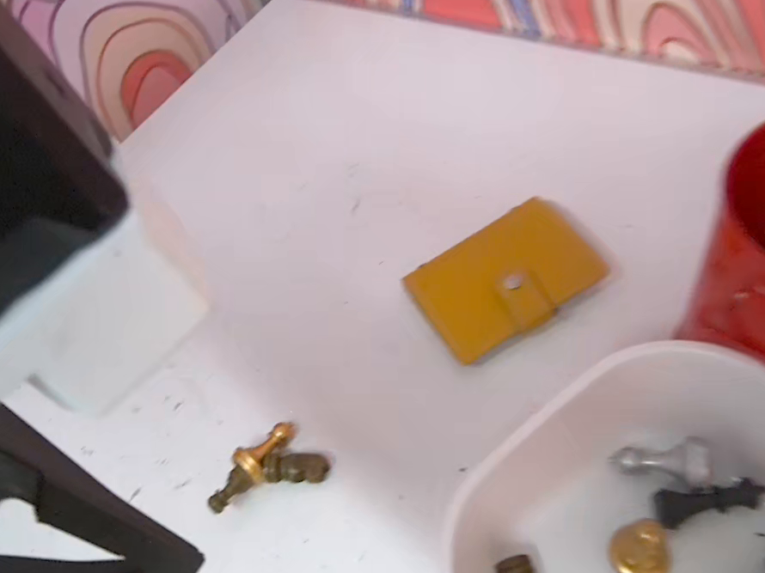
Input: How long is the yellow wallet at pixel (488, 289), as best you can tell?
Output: 4.3 inches
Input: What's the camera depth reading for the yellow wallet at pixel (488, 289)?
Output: 14.5 inches
